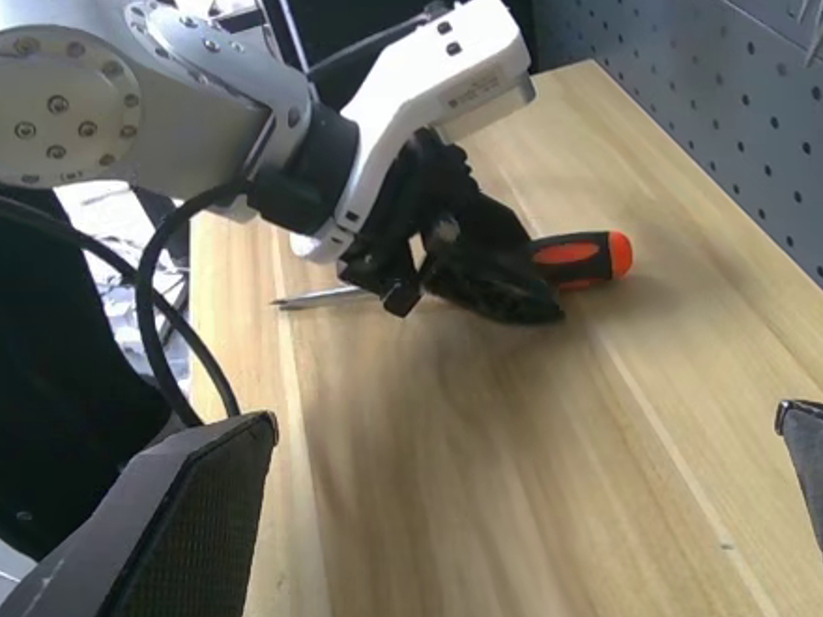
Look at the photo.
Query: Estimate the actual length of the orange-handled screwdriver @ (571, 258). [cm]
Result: I'd put the orange-handled screwdriver @ (571, 258) at 4.6 cm.
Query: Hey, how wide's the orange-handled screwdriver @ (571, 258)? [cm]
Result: Approximately 2.5 cm.
